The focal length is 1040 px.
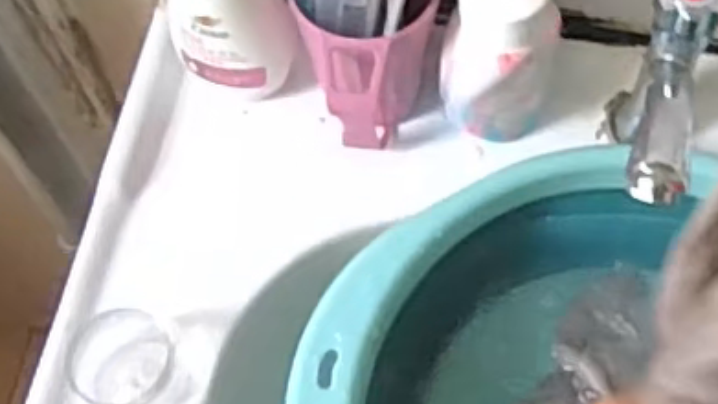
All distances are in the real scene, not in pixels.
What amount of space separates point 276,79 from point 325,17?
0.253 feet

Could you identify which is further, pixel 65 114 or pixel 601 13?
pixel 65 114

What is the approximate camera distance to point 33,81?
0.71 meters

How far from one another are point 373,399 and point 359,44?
177mm

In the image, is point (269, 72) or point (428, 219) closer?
point (428, 219)

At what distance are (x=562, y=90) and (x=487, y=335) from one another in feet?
0.49

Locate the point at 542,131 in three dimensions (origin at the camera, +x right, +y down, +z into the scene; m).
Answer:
(0.108, -0.042, 0.606)

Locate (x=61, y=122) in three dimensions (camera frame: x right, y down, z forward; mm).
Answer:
(-203, -56, 745)

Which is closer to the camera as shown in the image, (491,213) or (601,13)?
(491,213)

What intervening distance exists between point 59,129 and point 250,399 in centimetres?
28.9

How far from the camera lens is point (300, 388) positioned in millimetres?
504

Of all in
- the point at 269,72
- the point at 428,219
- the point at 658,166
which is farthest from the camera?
the point at 269,72

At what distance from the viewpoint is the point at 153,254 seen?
0.59m

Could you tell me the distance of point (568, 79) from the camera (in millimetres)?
603

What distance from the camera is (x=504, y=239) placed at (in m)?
0.58

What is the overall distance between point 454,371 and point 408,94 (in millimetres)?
158

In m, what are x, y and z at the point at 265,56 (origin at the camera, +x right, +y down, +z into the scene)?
(-0.051, -0.080, 0.576)

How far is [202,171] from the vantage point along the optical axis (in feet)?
2.01

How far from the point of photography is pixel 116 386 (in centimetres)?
55.3

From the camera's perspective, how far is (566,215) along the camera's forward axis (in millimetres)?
579

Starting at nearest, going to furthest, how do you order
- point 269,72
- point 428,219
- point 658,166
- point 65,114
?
point 658,166
point 428,219
point 269,72
point 65,114

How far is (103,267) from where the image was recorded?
0.58 meters

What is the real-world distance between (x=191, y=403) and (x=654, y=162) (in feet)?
0.85
